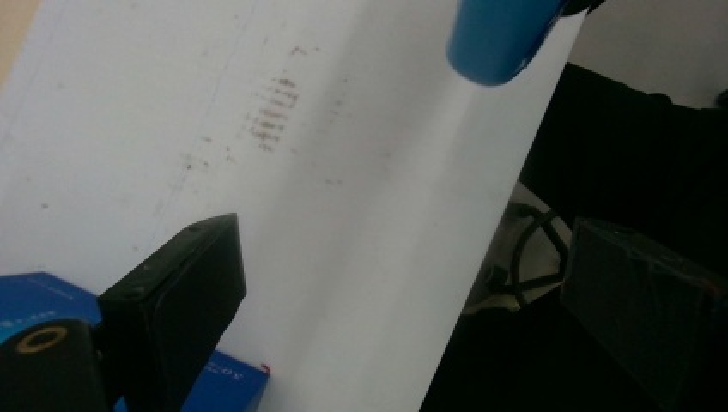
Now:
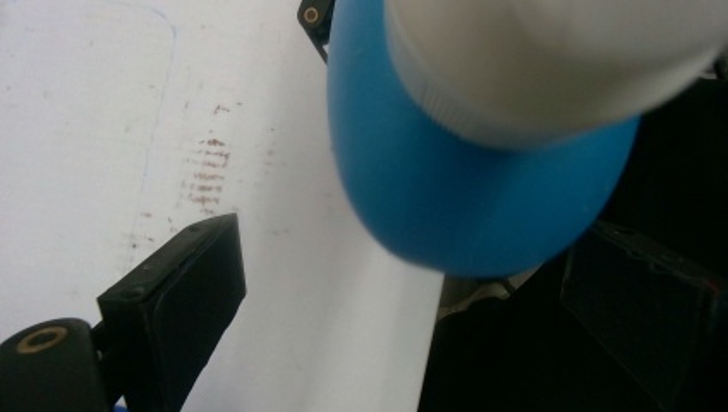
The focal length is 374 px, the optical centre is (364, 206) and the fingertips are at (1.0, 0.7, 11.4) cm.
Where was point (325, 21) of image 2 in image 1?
out of view
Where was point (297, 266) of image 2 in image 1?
[343, 218]
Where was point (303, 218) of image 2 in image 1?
[357, 173]
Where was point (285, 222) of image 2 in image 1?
[340, 173]
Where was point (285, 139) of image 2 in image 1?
[356, 93]
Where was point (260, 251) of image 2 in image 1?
[307, 196]
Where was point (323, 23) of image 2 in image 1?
out of view
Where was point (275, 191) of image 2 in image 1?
[336, 141]
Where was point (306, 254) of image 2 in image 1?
[353, 208]
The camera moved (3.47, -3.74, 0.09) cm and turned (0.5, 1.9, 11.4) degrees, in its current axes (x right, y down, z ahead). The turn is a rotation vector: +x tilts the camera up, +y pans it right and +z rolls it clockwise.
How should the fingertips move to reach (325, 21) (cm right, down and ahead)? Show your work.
Match in image 1: out of view, so can't triangulate
Depth ≈ 13.8 cm
Right of the camera = (x - centre x) · depth / focal length = (325 - 364) · 13.8 / 374 = -1.4 cm
Down from the camera = (y - centre y) · depth / focal length = (21 - 206) · 13.8 / 374 = -6.8 cm
Offset = (right, down, depth) - fingertips = (-1.4, -6.8, 13.8) - (1.0, 0.7, 11.4) = (-2.4, -7.5, 2.4) cm
Would closing now pinch that exact spot? no
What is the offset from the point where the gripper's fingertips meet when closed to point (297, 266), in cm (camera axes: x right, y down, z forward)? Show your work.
Match in image 1: (343, 218)
Lens distortion: small
With the camera's turn undone = (343, 218) rotated by (-0.5, -1.9, -11.4) degrees = (334, 226)
Parallax in y = 226 - 266 = -40 px
Pixels from centre = 226 - 206 = 20 px
Depth = (focal length · move down - pixels from centre · move ahead) / parallax = (374 · (-3.74) - 20 · 0.09) / (-40) = (-1398.76 - 1.8) / (-40) = -1400.56 / (-40) = 35.0 cm
Right of the camera = (x - centre x) · depth / focal length = (297 - 364) · 35.0 / 374 = -6.3 cm
Down from the camera = (y - centre y) · depth / focal length = (266 - 206) · 35.0 / 374 = 5.6 cm
Offset = (right, down, depth) - fingertips = (-6.3, 5.6, 35.0) - (1.0, 0.7, 11.4) = (-7.3, 4.9, 23.6) cm
Would closing now pinch that exact spot? no
